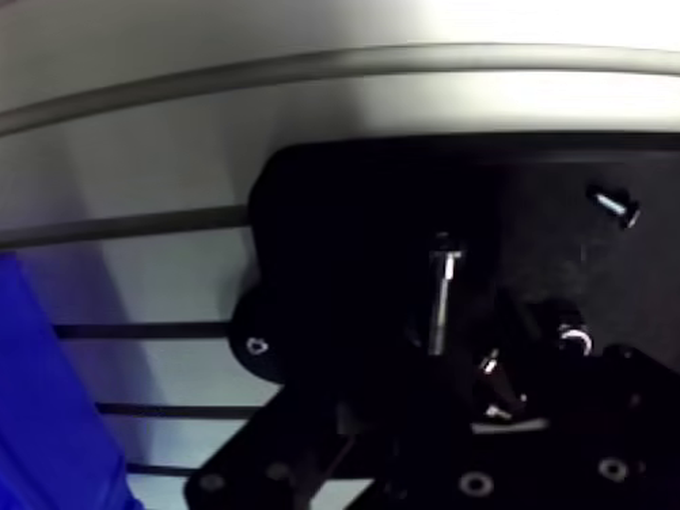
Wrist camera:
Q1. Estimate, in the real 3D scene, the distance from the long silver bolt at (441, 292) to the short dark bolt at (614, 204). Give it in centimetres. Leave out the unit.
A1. 6.8

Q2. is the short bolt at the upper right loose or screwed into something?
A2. loose, lying on its side

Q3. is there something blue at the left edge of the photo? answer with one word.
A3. yes

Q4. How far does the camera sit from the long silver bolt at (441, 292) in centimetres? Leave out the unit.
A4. 17.6

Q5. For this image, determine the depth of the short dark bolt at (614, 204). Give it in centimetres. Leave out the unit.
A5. 16.1

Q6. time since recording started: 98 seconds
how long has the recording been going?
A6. it's been going for 98 seconds.

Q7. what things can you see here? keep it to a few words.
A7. loose metal bolts, a dark tray, black gripper parts, something blue, a pale grooved surface

